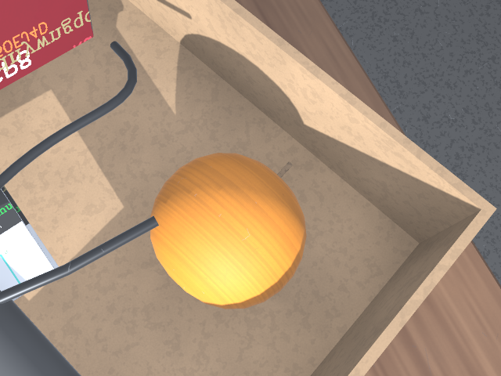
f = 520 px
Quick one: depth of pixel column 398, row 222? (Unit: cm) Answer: 26.5 centimeters
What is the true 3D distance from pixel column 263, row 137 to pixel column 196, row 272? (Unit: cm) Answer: 10.2 centimeters
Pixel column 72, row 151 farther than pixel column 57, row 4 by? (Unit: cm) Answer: 6.6 centimeters
